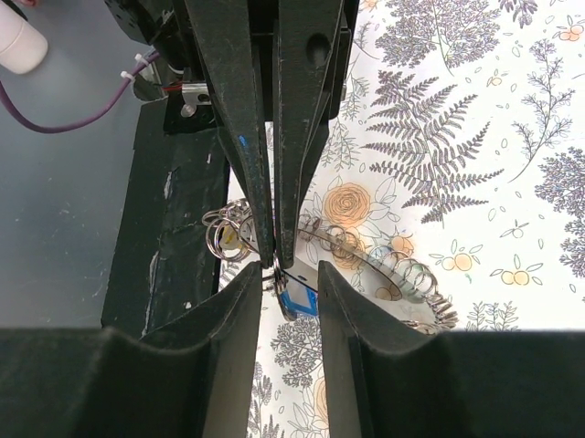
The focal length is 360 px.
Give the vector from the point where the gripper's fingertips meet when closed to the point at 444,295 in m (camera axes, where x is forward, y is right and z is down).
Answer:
(0.101, 0.108, 0.031)

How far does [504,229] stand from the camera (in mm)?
252

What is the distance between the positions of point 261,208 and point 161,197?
27.1 centimetres

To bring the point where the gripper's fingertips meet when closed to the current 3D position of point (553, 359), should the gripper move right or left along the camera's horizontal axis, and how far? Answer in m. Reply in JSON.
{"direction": "right", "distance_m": 0.025}

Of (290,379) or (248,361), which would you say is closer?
(248,361)

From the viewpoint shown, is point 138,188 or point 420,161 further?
point 138,188

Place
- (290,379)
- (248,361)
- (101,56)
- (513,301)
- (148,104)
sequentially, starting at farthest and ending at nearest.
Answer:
(101,56) > (148,104) > (290,379) > (513,301) > (248,361)

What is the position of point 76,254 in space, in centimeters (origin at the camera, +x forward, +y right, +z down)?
(38.6, -23.5, 3.4)

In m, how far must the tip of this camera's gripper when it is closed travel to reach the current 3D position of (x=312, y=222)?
0.16

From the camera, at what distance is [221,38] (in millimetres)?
113

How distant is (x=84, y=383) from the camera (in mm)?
31

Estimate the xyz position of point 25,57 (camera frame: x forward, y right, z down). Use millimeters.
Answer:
(539, -407, -252)

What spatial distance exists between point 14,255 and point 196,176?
25.3 cm

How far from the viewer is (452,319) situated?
24.3cm

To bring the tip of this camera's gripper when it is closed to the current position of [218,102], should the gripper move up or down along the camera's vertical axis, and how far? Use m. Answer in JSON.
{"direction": "up", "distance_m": 0.061}

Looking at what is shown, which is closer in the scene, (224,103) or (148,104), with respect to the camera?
(224,103)

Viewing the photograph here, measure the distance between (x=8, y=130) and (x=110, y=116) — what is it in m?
0.20

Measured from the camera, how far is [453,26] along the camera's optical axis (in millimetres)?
325

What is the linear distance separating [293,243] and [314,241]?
0.524 ft

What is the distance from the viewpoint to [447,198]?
0.896ft

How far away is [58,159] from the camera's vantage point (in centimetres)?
45.7

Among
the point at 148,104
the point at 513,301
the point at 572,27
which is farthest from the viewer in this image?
the point at 148,104

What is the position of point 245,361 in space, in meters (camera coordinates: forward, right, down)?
(0.095, -0.013, 0.037)

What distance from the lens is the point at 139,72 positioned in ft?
1.51

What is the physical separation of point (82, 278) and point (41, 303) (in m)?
0.06

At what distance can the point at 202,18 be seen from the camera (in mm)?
110

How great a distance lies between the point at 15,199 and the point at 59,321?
203 mm
